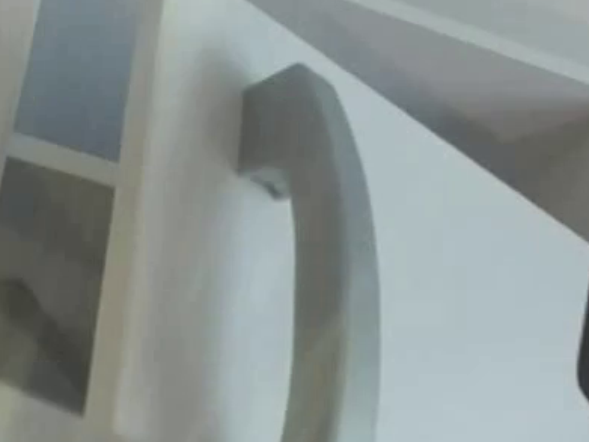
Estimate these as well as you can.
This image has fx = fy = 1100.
Question: What distance is the surface at (433, 2) from the camera at (cm)?
Answer: ~48.8 centimeters

Question: Please tell me the depth of the surface at (427, 58) as seen from the camera. Give it in cm.
Answer: ~44.9 centimeters

Question: Tell me the distance between the surface at (493, 109) and the surface at (574, 71). Give it in cm.
Answer: ~3.4 centimeters

Question: Give the 3D distance separating the surface at (30, 202) and the surface at (485, 67). Give it in cm.
Answer: ~20.2 centimeters

